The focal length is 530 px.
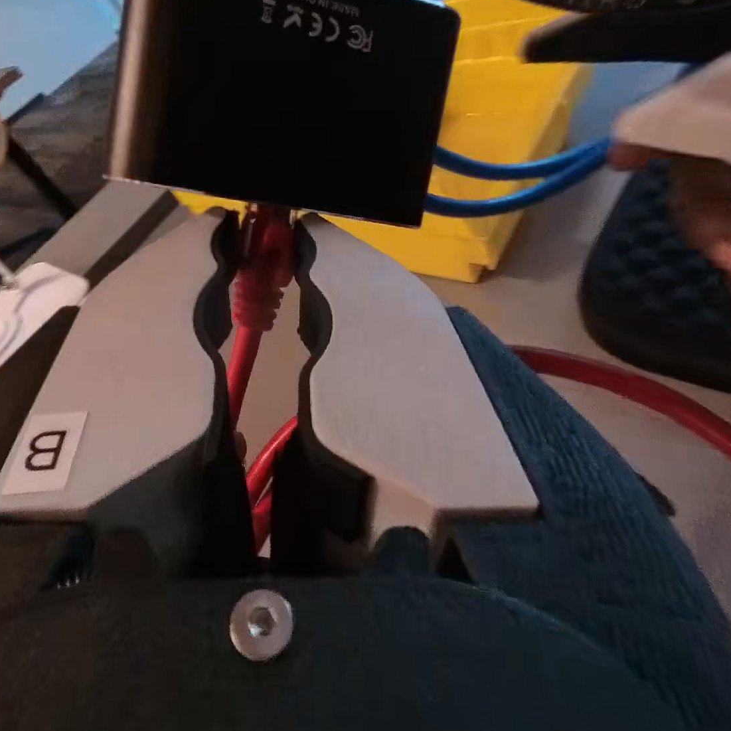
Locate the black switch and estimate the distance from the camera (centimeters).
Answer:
(278, 89), 9.8 centimeters

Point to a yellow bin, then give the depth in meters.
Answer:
(506, 102), 0.441 meters

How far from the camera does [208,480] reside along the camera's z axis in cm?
7.3

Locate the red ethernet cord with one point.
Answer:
(258, 282)

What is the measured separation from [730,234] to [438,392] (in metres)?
0.132

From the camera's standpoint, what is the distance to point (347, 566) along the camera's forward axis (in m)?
0.159

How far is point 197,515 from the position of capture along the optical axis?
0.076 metres

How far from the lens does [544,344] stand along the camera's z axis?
0.327 meters

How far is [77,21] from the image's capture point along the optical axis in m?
3.822

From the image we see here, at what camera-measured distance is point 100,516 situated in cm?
6.3

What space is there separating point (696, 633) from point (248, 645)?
0.043 m

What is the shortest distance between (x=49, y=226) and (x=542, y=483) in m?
2.806

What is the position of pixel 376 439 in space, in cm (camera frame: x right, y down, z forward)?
(0.0, 0.9, 7.6)

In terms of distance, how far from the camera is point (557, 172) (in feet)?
0.641

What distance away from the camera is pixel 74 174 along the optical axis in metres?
2.579

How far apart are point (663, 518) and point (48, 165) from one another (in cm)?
362.4

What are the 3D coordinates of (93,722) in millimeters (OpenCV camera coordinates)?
(-23, 28, 47)
